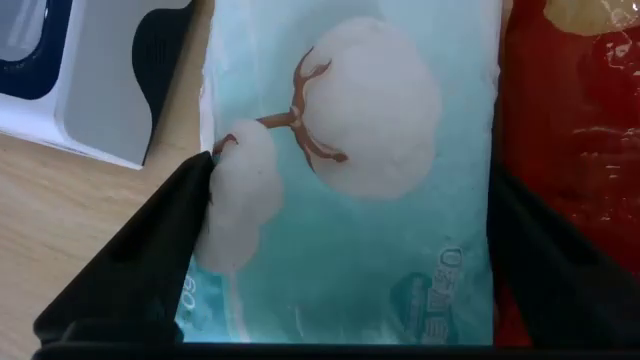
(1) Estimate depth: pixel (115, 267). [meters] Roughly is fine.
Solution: 0.08 m.
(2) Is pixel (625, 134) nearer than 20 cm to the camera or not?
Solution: Yes.
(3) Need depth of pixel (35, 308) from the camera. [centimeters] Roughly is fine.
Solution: 17 cm.
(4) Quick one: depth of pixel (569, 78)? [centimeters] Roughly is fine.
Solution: 11 cm.
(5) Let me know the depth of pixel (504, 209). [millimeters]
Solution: 97 mm.
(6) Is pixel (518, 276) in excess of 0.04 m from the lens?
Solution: Yes.
